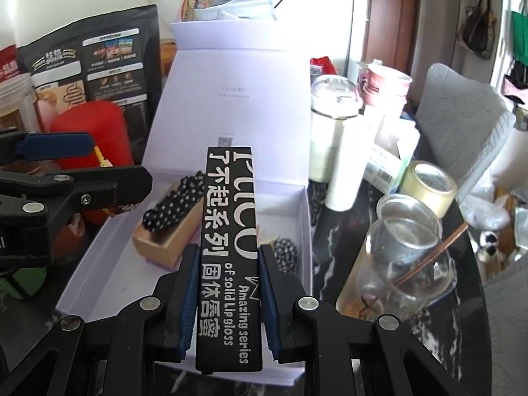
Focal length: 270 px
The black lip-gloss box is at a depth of 9.4 cm.
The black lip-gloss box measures 2.4 cm across.
